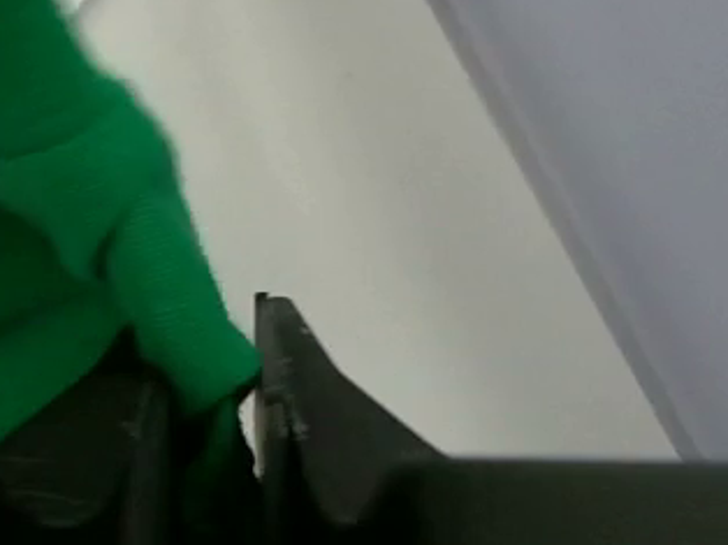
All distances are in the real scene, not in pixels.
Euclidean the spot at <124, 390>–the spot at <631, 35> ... 543 mm
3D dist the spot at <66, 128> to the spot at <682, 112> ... 540 mm
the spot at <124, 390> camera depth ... 98 mm
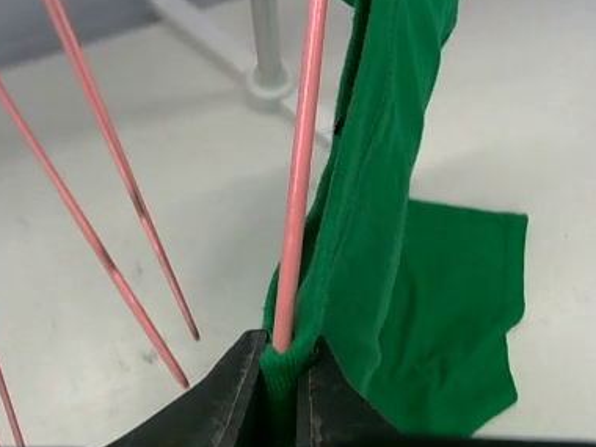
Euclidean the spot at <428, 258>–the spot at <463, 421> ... 161 mm
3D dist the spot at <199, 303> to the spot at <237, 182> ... 140 mm
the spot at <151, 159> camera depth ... 682 mm
